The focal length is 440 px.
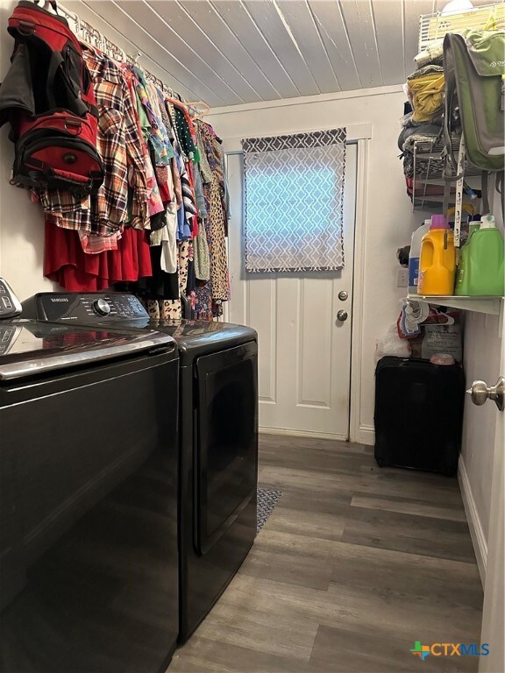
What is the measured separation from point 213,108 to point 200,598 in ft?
9.92

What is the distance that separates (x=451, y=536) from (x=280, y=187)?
2356 mm

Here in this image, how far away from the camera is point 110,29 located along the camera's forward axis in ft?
7.02

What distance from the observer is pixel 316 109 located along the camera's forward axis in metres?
2.98

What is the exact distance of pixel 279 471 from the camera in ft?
8.70

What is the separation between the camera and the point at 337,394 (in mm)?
3154

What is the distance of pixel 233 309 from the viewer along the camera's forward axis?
339cm

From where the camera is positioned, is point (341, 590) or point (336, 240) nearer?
point (341, 590)

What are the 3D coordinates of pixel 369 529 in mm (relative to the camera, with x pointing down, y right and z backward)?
(875, 529, -2000)

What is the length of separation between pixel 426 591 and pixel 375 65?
2.64m

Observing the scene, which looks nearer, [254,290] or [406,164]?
[406,164]

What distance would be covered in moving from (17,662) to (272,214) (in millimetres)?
2863

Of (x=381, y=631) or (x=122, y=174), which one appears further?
(x=122, y=174)

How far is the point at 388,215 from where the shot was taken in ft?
9.56

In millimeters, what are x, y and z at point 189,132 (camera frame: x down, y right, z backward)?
(-1075, -331, -2332)

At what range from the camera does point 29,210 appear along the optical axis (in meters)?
1.72

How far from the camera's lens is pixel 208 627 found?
143 cm

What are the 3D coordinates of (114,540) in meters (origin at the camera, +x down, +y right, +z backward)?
(0.44, -0.30, -0.95)

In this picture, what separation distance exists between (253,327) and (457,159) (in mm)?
2026

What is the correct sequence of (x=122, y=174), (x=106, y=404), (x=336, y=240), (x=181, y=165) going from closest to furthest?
(x=106, y=404), (x=122, y=174), (x=181, y=165), (x=336, y=240)

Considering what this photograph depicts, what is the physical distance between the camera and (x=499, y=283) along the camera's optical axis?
4.41ft

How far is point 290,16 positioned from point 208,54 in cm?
54

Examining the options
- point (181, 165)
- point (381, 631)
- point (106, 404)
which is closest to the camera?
point (106, 404)
